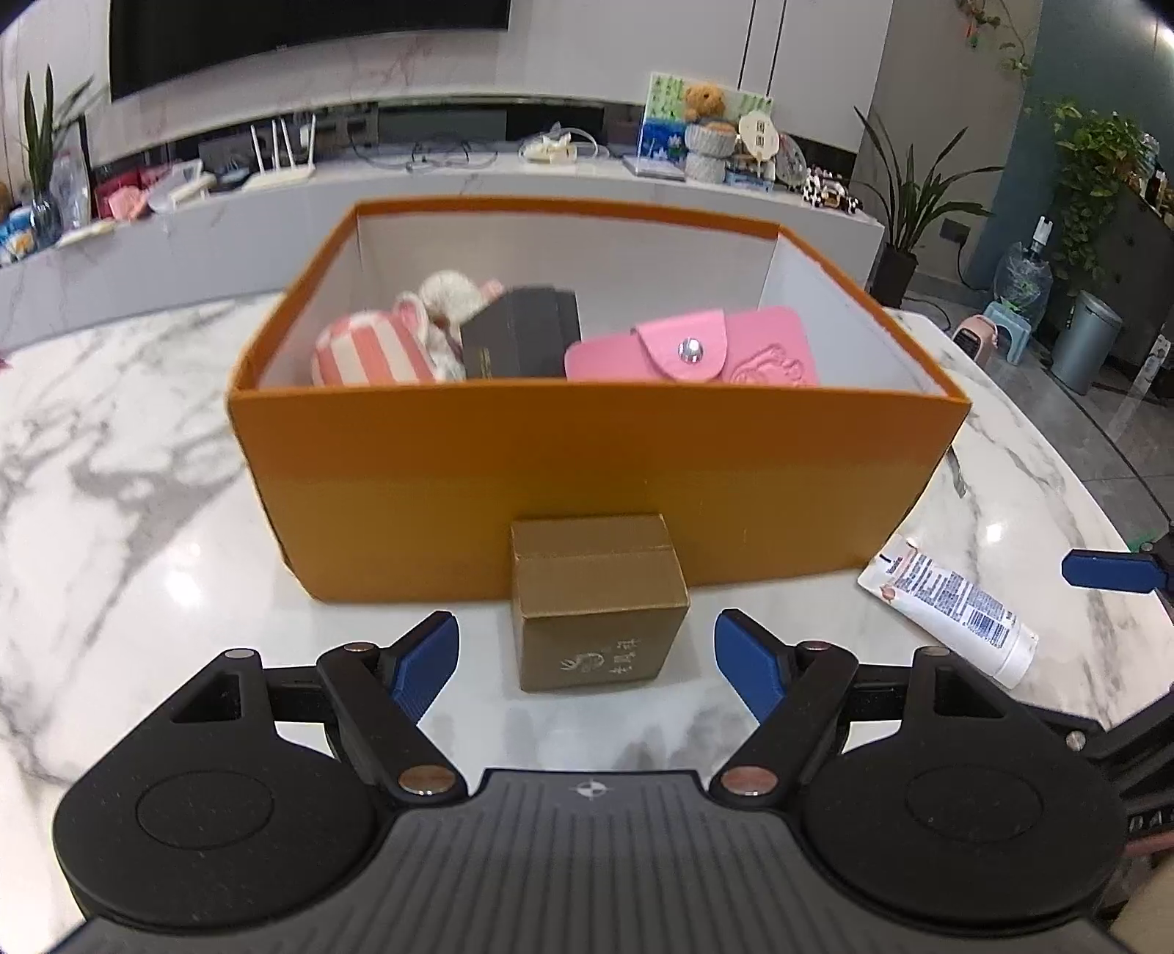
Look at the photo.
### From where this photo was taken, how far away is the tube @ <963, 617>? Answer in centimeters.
Approximately 23.1 centimeters.

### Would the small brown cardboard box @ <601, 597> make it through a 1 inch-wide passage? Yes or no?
No.

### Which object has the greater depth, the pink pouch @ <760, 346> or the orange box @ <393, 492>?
The pink pouch.

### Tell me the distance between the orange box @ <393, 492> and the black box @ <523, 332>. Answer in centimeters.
Approximately 8.6 centimeters.

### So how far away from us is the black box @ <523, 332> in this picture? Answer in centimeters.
Approximately 21.9 centimeters.

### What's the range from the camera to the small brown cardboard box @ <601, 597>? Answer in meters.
Approximately 0.181 meters.

